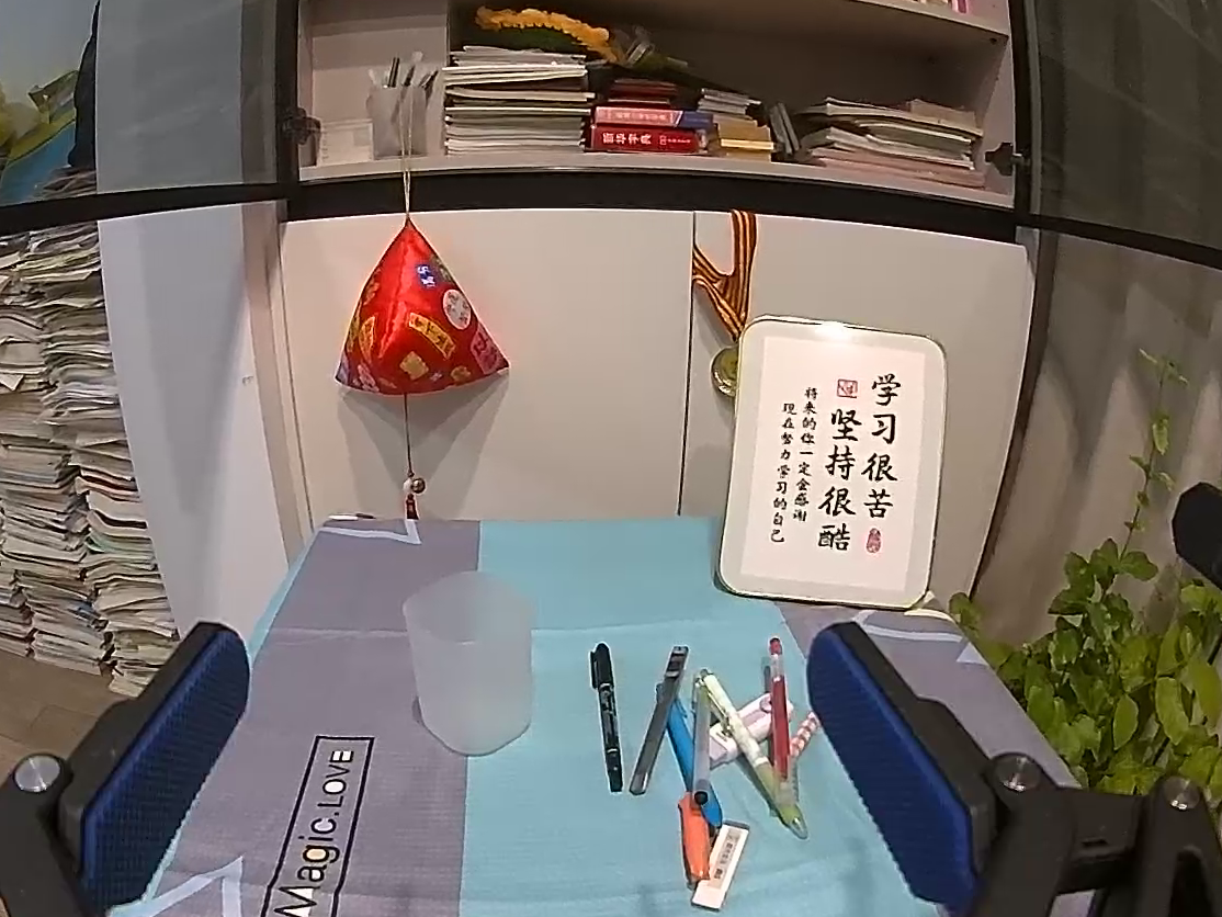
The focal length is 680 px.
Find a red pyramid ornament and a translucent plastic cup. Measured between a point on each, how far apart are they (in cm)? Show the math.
Red pyramid ornament: pixel (415, 336), depth ≈ 69.1 cm
Translucent plastic cup: pixel (452, 658), depth ≈ 36.1 cm
Offset in the image plane ≈ 24.3 cm
Depth offset = 69.1 - 36.1 = 33.0 cm
Straight-line distance = sqrt(offset in the image plane^2 + depth offset^2) = sqrt(24.3^2 + 33.0^2) = 41.0 cm
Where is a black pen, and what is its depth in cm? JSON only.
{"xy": [598, 658], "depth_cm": 47.5}
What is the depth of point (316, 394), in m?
0.863
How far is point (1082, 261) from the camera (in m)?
0.732
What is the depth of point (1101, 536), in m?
0.704
